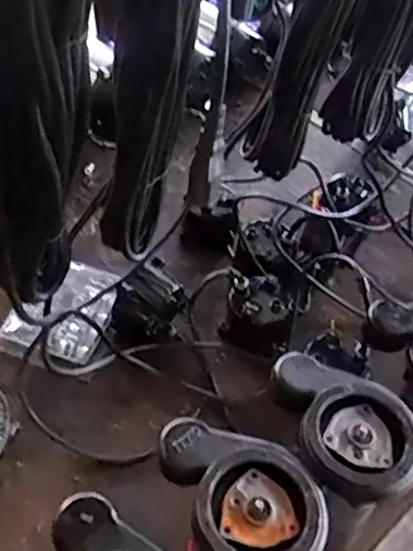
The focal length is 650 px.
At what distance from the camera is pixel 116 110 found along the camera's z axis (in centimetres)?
47.1

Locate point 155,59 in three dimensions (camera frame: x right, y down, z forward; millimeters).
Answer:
(-34, -146, 430)

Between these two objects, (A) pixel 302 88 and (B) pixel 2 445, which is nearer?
(A) pixel 302 88

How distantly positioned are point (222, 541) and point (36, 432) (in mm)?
332

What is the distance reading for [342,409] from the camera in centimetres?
66.0

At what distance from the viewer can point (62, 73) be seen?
0.366 metres

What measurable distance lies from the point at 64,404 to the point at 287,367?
300 millimetres

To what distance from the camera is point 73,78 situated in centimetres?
37.5

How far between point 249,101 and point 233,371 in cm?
63.7

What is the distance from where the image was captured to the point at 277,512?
1.924 feet

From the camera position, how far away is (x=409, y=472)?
0.622 meters

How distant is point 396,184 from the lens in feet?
3.940

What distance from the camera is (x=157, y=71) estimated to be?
0.435 meters

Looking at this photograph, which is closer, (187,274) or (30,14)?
(30,14)

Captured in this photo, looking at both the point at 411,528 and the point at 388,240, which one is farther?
the point at 388,240

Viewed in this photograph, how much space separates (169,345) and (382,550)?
13.97 inches

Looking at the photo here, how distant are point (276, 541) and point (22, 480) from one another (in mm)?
345

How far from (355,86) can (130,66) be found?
12.03 inches

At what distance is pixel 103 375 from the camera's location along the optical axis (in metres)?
0.844

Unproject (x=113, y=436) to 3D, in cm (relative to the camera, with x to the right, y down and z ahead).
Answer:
(-11.6, 20.0, 82.3)

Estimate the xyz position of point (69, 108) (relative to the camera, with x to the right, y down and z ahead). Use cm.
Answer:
(-8.3, -10.1, 38.8)

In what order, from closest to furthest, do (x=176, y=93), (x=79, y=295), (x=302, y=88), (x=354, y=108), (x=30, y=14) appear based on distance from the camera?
(x=30, y=14), (x=176, y=93), (x=302, y=88), (x=354, y=108), (x=79, y=295)

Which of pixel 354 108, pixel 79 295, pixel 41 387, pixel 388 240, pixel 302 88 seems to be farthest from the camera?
pixel 388 240
